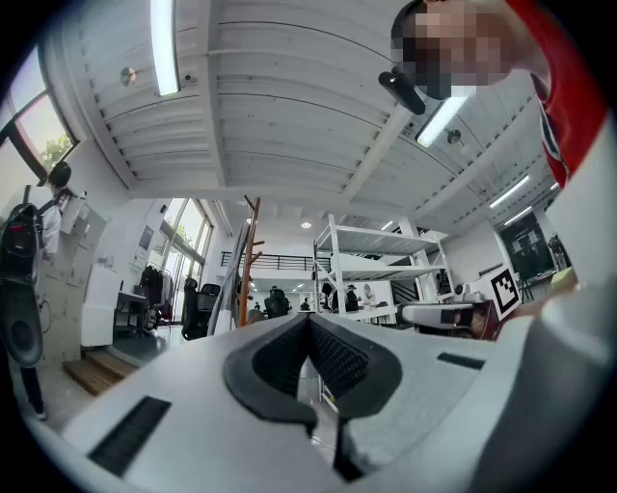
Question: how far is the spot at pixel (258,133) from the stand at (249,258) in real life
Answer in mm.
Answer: ~1569mm

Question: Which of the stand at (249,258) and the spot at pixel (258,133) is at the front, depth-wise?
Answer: Closer: the stand at (249,258)

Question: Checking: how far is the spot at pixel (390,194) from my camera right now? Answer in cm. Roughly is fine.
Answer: Roughly 253cm.

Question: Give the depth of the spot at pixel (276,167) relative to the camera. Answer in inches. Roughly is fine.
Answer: The spot at pixel (276,167) sits about 73in away.

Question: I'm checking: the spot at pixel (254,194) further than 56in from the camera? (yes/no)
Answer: Yes

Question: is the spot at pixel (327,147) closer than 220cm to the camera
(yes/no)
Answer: Yes

